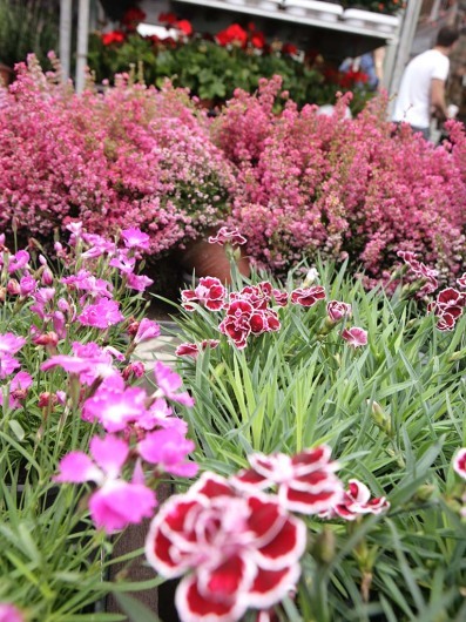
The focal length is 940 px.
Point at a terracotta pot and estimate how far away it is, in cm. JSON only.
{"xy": [210, 261], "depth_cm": 169.8}
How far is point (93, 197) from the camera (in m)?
1.579
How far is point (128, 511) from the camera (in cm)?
77.6
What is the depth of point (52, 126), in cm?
158.4
